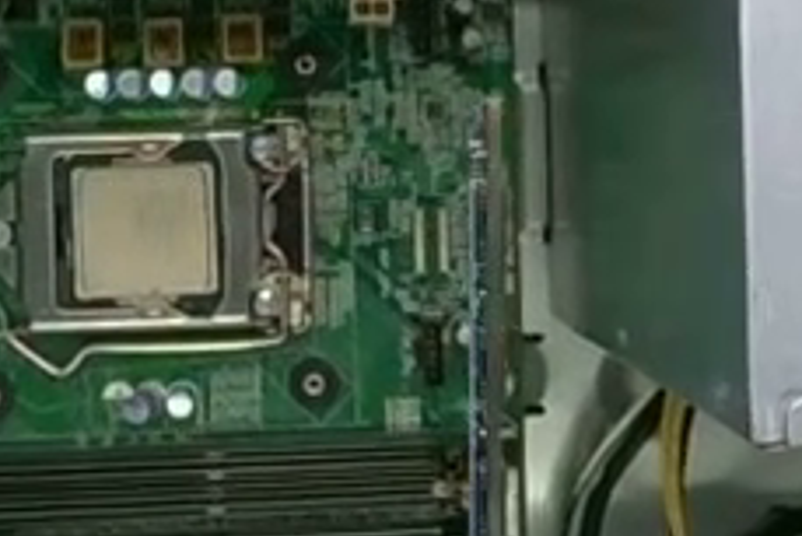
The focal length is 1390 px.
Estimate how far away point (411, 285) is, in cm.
33.0
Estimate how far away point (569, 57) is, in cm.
31.1
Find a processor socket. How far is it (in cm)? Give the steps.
Position in the image: (152, 232)
Opposite edges: (14, 238), (308, 230)
Apparent size = sqrt((308 - 14)**2 + (238 - 230)**2) = 294 px
True size ~ 6.7 cm
Depth = focal length * true size / apparent size = 1390 * 6.7 / 294 = 31.7 cm
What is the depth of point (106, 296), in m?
0.319
